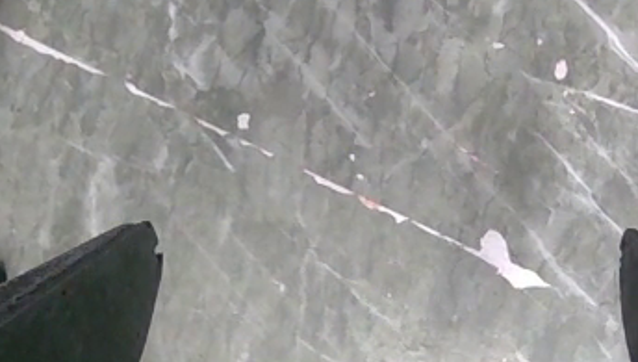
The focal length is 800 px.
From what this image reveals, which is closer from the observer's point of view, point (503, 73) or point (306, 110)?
point (503, 73)

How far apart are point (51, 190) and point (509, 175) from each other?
0.709 feet

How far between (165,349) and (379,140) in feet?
0.439

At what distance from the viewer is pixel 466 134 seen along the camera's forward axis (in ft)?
1.105

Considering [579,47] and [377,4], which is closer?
[579,47]

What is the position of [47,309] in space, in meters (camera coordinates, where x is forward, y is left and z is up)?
(0.111, 0.035, -0.017)

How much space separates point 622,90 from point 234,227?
0.178m

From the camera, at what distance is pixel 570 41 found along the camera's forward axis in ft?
1.071

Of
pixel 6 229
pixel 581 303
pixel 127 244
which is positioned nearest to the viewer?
pixel 127 244

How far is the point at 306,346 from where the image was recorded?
35.0 cm

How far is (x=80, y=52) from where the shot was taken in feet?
1.312

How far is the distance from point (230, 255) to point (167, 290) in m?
0.034

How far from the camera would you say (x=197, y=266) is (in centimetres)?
37.0

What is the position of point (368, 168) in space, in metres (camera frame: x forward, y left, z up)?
(0.349, -0.022, 0.006)

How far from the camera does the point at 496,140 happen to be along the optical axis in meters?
0.333

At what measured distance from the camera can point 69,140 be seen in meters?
0.397

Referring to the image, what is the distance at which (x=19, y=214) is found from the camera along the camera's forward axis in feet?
1.316

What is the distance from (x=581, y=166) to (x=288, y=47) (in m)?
0.141

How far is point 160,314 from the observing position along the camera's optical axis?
1.224 ft

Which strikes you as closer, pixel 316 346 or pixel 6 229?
pixel 316 346

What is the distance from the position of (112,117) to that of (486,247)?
0.186 m

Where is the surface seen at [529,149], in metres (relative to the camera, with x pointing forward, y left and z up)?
(0.328, -0.089, 0.013)

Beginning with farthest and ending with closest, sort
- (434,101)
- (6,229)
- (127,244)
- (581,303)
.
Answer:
(6,229) → (434,101) → (581,303) → (127,244)
